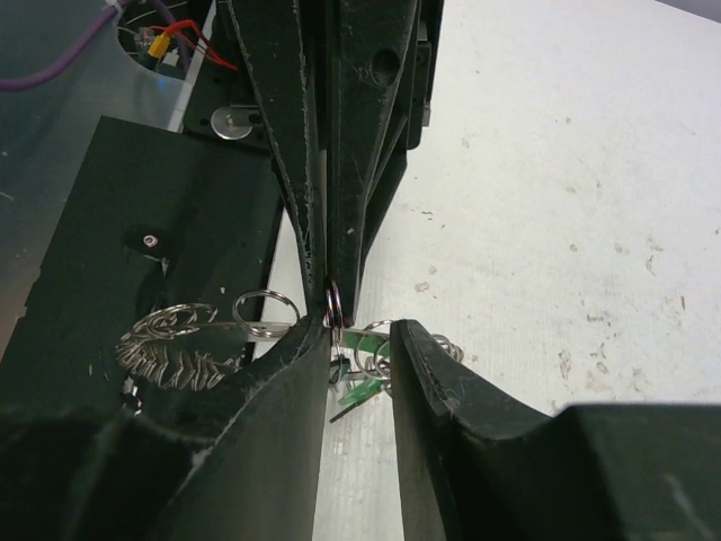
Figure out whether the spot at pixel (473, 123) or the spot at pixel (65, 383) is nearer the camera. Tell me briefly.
That would be the spot at pixel (65, 383).

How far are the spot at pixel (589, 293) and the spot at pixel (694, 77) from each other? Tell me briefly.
That's roughly 33.3 centimetres.

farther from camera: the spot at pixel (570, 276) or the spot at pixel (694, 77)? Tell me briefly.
the spot at pixel (694, 77)

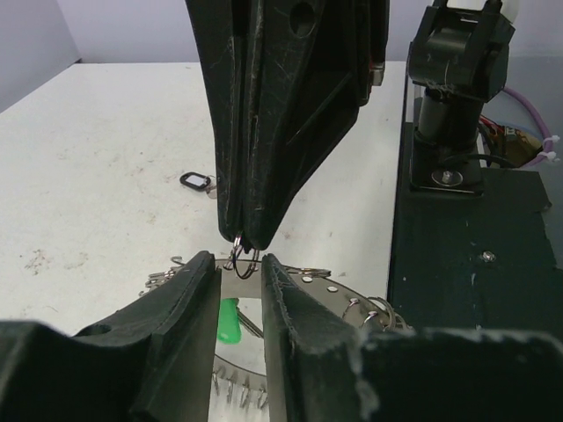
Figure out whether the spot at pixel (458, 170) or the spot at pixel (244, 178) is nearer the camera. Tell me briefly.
That would be the spot at pixel (244, 178).

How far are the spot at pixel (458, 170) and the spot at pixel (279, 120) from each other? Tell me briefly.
That's roughly 35.5 centimetres.

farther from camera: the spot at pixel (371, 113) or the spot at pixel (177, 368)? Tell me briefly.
the spot at pixel (371, 113)

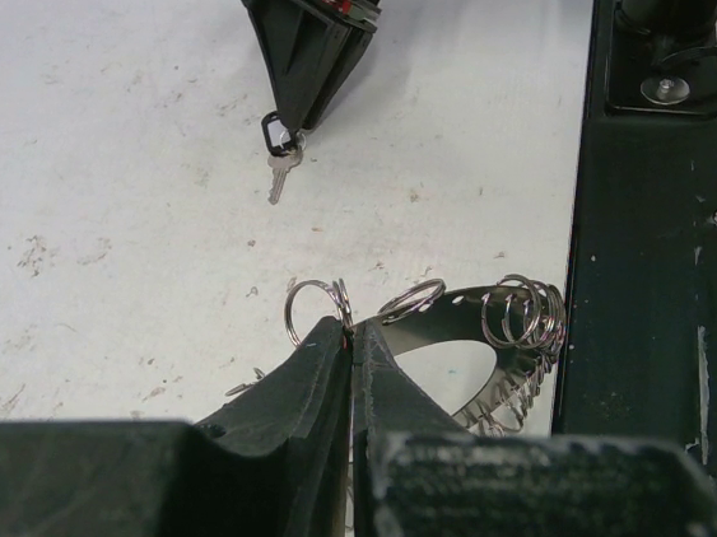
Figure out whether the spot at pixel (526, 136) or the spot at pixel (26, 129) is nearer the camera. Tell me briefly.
That would be the spot at pixel (526, 136).

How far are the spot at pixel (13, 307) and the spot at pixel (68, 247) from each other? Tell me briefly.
That's roughly 5.2 centimetres.

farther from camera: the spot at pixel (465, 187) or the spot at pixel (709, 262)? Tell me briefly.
the spot at pixel (465, 187)

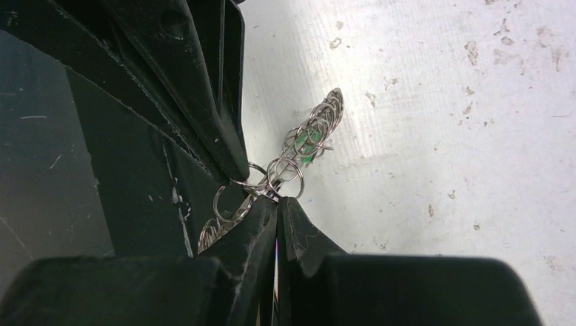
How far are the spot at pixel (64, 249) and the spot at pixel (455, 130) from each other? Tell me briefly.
That's roughly 38.0 centimetres.

